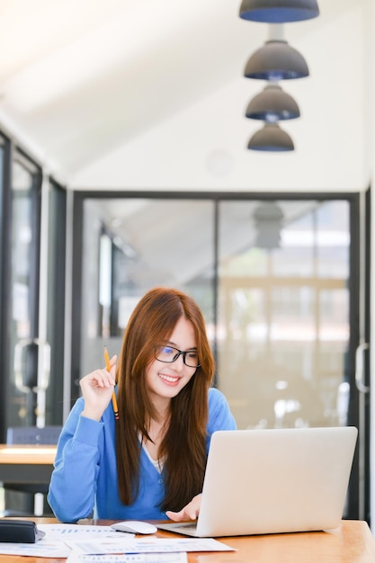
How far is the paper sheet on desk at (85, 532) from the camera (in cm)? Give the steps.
Opposite edges: (40, 531), (133, 535)
Real span: about 22.1 cm
Span in pixels = sqrt((133 - 40)^2 + (535 - 531)^2) = 93 px
Focal length: about 1370 px
Depth = focal length * real span / span in pixels = 1370 * 22.1 / 93 = 325.6 cm
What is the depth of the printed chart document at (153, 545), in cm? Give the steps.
Opposite edges: (72, 547), (224, 544)
Real span: about 33.9 cm
Span in pixels = sqrt((224 - 72)^2 + (547 - 544)^2) = 152 px
Depth = focal length * real span / span in pixels = 1370 * 33.9 / 152 = 305.5 cm
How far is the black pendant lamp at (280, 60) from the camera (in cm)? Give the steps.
Opposite edges: (244, 69), (308, 69)
Real span: about 27.3 cm
Span in pixels = 308 - 244 = 64 px
Depth = focal length * real span / span in pixels = 1370 * 27.3 / 64 = 584.4 cm
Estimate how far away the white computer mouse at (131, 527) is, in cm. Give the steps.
Opposite edges: (111, 526), (157, 530)
Real span: about 11.1 cm
Span in pixels = sqrt((157 - 111)^2 + (530 - 526)^2) = 46 px
Depth = focal length * real span / span in pixels = 1370 * 11.1 / 46 = 330.6 cm
